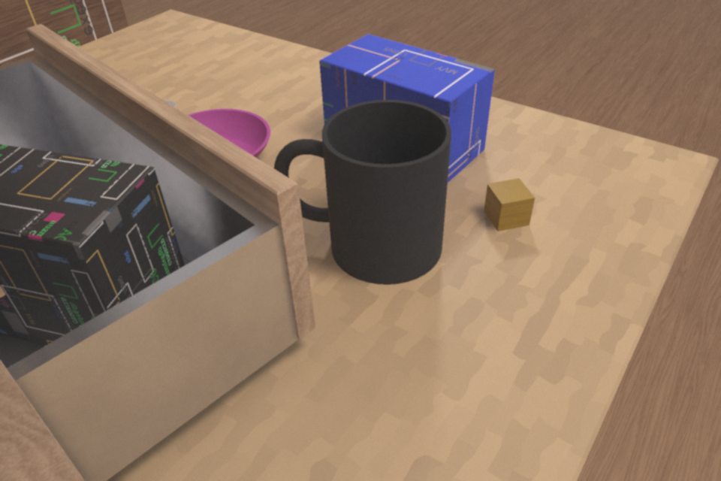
<question>For the mug at <381, 198> and the block at <508, 204>, whose distance to the camera is larger?</question>
<answer>the block</answer>
<question>For point <372, 234> and point <85, 228>, whose distance to the camera is larger?</question>
<answer>point <372, 234></answer>
<question>For point <390, 155> and point <365, 472>, whose distance to the camera is larger?</question>
<answer>point <390, 155></answer>
<question>For point <515, 285> and point <142, 412>, whose distance to the camera is larger?</question>
<answer>point <515, 285></answer>
<question>Could you estimate how far point <359, 211> is from the camera? No need to be exact. Don't use digits.</question>
<answer>three hundred forty-eight millimetres</answer>
<question>Taking depth into account, what's the distance between the block at <508, 204> and the mug at <381, 198>? No need to be exact. Don't use digits.</question>
<answer>one hundred thirteen millimetres</answer>
<question>Point <359, 211> from point <515, 285>, distance? No need to be exact. Don't use digits.</question>
<answer>one hundred fifteen millimetres</answer>
